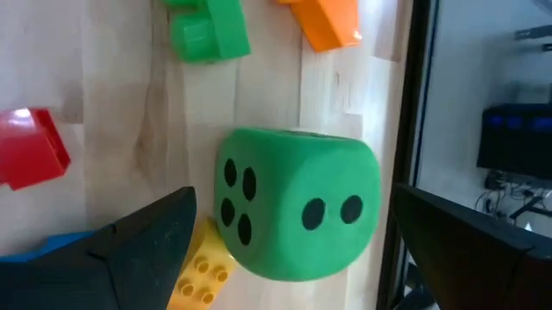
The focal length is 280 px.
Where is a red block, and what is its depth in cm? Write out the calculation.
Pixel: (35, 160)
Endpoints: (35, 108), (35, 183)
Size in pixels = 183 - 108 = 75 px
True size ≈ 3.2 cm
Distance from the camera = focal length × true size / size in pixels = 280 × 3.2 / 75 = 11.9 cm
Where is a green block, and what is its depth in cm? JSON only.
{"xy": [297, 190], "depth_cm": 13.5}
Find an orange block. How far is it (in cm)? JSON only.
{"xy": [326, 16], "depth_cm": 18.9}
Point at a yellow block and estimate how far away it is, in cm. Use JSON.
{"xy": [210, 263], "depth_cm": 18.2}
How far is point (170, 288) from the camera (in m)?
0.09
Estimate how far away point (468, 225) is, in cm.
7.1
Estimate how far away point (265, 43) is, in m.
0.20
